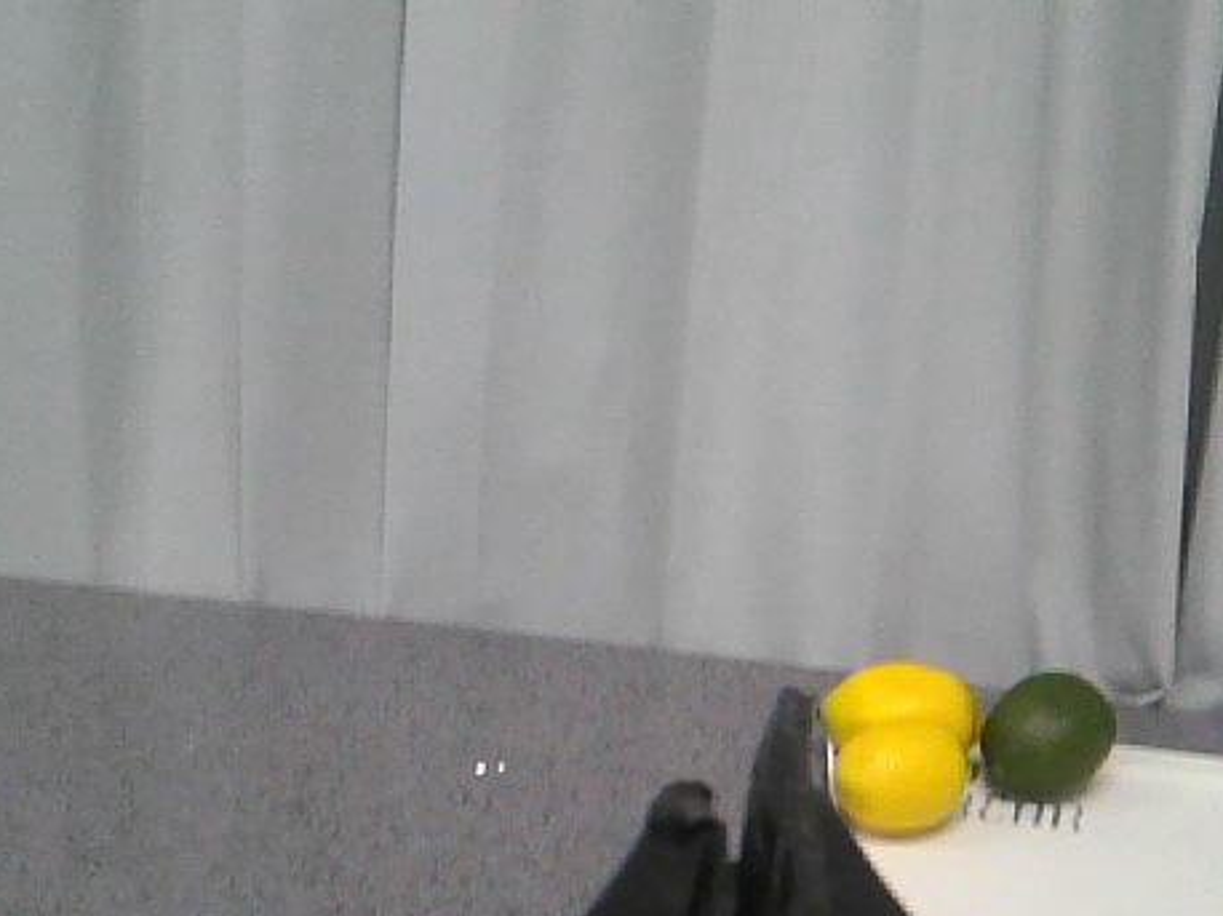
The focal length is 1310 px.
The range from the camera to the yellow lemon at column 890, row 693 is 71.7 cm.
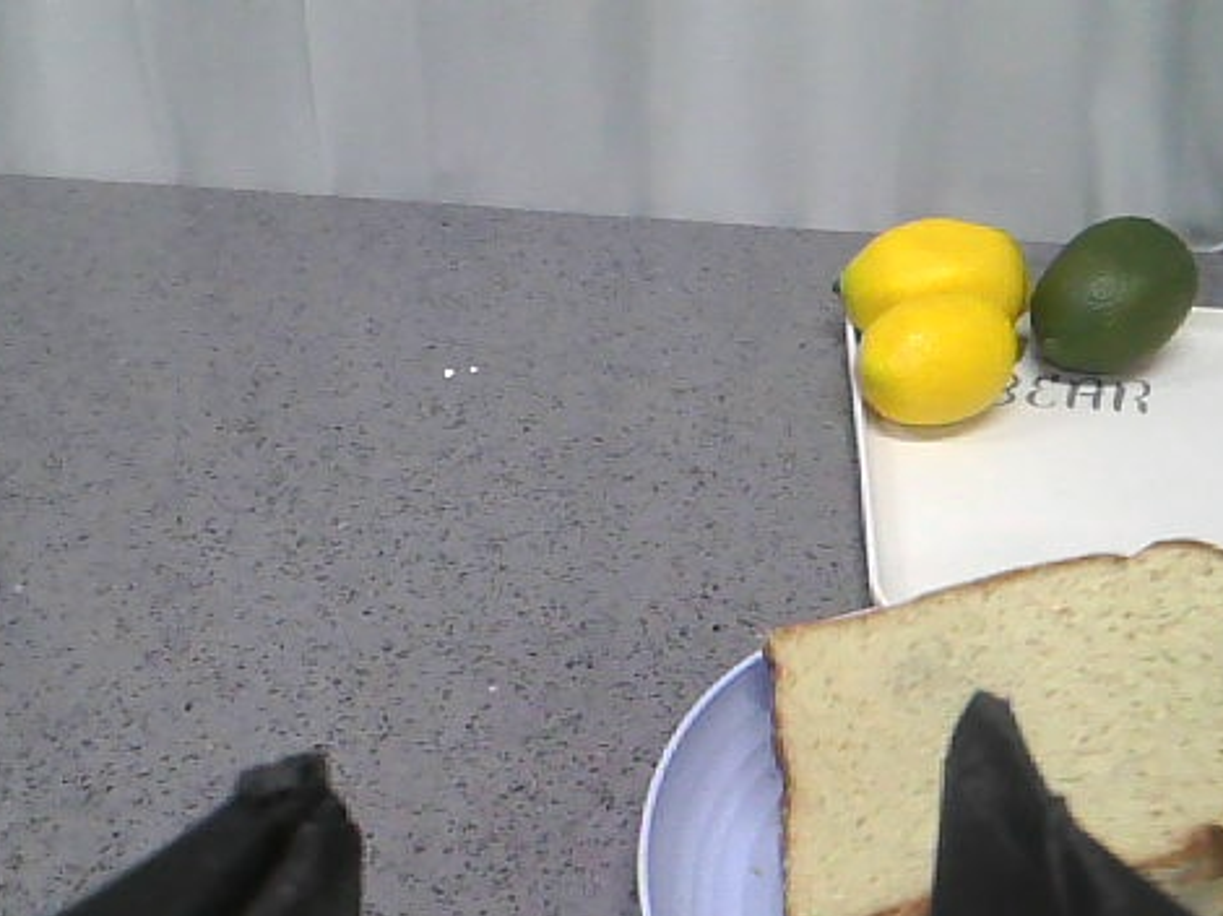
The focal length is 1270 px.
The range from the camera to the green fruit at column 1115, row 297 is 57.2 cm.
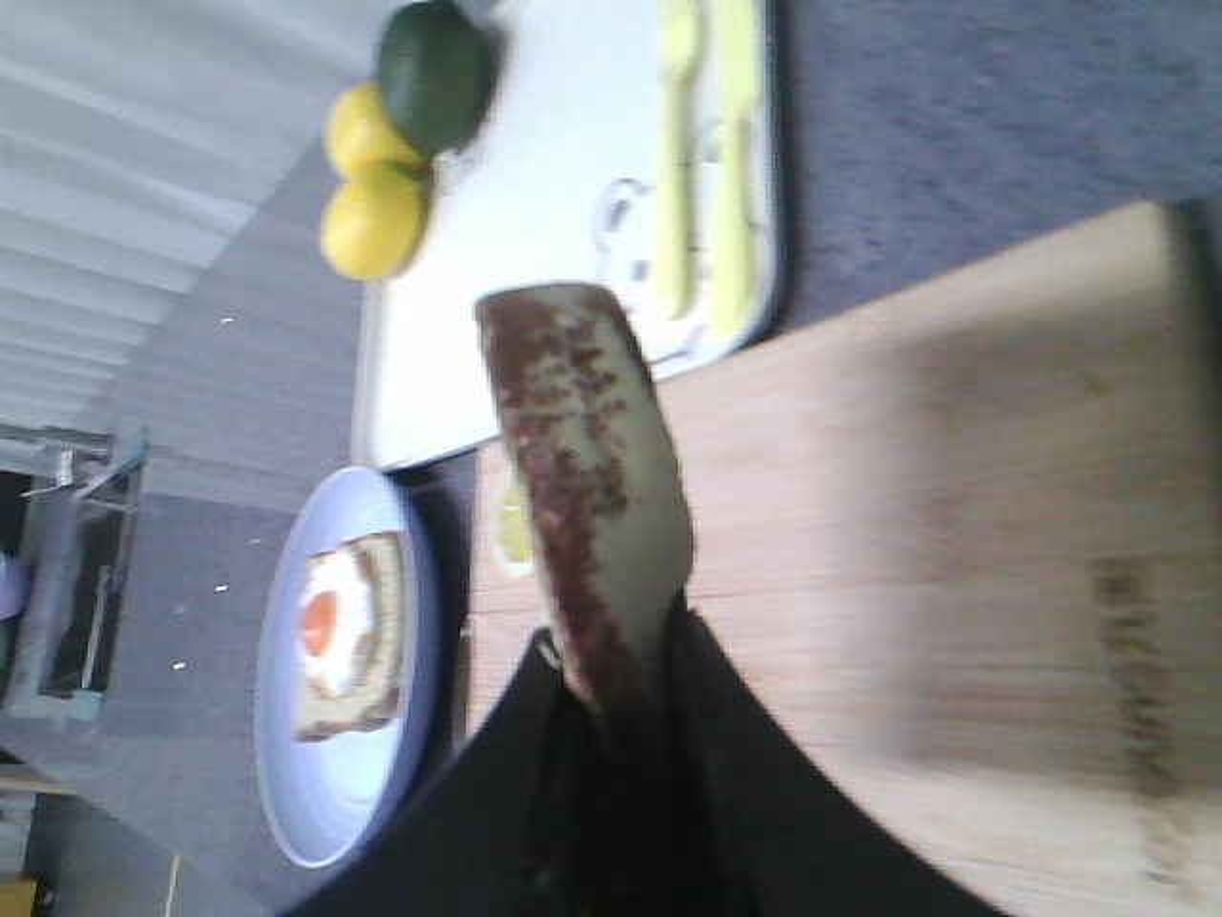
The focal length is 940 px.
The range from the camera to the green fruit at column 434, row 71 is 53.4 cm.
